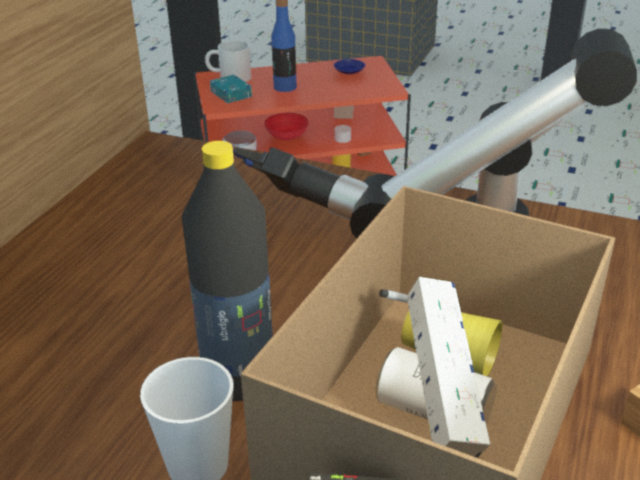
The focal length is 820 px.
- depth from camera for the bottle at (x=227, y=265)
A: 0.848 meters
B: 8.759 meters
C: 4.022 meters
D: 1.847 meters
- A
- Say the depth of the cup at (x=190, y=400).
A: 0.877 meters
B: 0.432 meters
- A
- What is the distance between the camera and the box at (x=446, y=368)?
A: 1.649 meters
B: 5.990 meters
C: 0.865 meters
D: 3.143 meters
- C
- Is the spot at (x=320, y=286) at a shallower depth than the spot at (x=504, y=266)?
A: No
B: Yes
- B
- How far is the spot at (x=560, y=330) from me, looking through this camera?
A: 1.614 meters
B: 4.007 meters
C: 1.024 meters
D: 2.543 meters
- C
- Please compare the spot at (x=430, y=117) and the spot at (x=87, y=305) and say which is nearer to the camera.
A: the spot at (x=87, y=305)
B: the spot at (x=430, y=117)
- A
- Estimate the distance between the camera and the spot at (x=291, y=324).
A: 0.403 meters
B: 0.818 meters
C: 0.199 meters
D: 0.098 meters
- B
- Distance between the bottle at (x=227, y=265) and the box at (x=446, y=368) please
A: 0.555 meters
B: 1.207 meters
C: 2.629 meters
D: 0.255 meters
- D
